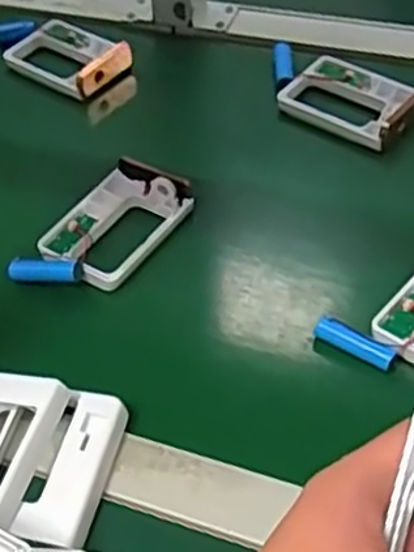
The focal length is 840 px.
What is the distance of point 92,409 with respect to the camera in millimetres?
462

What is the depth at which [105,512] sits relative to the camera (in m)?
0.43

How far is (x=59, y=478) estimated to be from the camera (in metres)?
0.44

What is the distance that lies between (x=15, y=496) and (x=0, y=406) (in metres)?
0.06

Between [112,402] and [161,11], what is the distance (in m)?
0.43

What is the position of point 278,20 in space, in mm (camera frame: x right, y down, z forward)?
(61, -218, 748)

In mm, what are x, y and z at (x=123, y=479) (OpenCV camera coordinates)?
(-45, 111, 447)

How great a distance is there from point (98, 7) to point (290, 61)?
192mm

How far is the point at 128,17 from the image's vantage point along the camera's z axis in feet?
2.57

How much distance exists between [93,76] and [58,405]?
345 millimetres

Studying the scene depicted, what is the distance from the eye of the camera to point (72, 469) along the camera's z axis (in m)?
0.44

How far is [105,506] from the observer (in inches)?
17.11

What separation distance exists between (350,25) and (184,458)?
434mm

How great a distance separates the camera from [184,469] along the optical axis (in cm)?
45.1

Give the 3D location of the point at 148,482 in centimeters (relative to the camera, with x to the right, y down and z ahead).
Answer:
(-3.2, 11.2, 44.7)

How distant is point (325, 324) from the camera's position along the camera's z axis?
0.50 metres

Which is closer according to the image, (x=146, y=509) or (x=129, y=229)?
(x=146, y=509)

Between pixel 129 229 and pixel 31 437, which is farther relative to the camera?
pixel 129 229

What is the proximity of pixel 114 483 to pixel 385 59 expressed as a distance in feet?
1.44

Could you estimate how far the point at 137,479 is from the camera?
44.7cm
